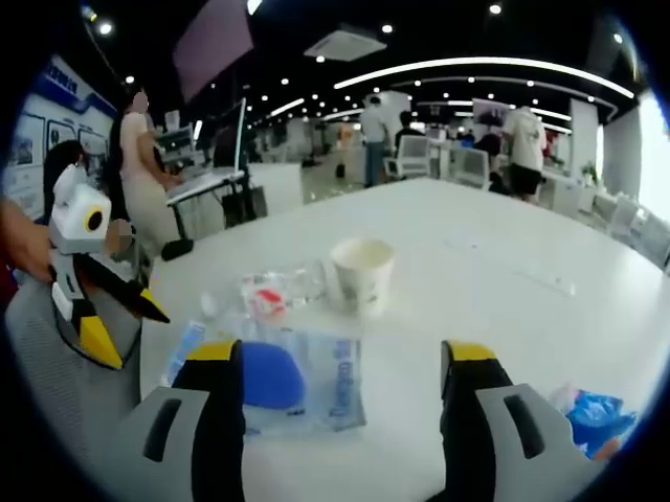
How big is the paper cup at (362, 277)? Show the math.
Actual size ≈ 9.3 cm
Edge pixels: (362, 240), (362, 315)
Size in the image = 315 - 240 = 75 px
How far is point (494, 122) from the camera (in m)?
2.102
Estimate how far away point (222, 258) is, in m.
0.427
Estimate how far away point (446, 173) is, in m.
3.226
